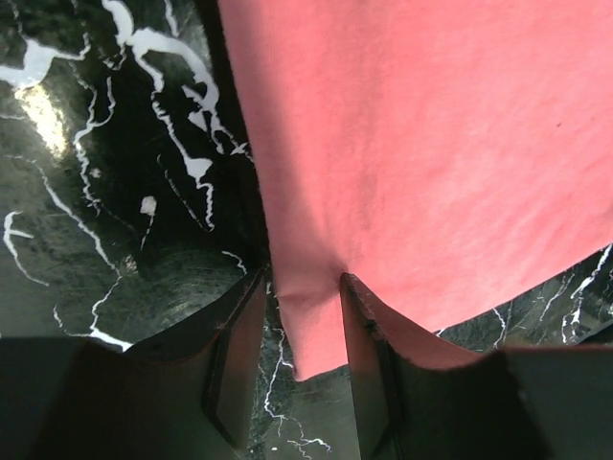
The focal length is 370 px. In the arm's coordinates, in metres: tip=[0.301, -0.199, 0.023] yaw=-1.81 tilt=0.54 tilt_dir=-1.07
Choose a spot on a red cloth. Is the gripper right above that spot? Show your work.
Red cloth: at (431, 136)
Going straight down, the gripper lands at: (303, 281)
Gap right in the picture ≈ 0.050 m
Gap up in the picture ≈ 0.054 m
Picture right, in the arm's axes = (cos(yaw), sin(yaw)) = (cos(-1.81), sin(-1.81)) = (-0.237, -0.972)
Picture up, in the arm's axes = (-sin(yaw), cos(yaw)) = (0.972, -0.237)
Move = gap right * picture right + gap up * picture up = 0.050 * (-0.237, -0.972) + 0.054 * (0.972, -0.237) = (0.041, -0.061) m
Target = tip + move = (0.301, -0.199) + (0.041, -0.061) = (0.342, -0.260) m
Length of the move = sqrt(0.041^2 + (-0.061)^2) = 0.073 m
Lined up (within 0.02 m)? 0.073 >= 0.02, so no
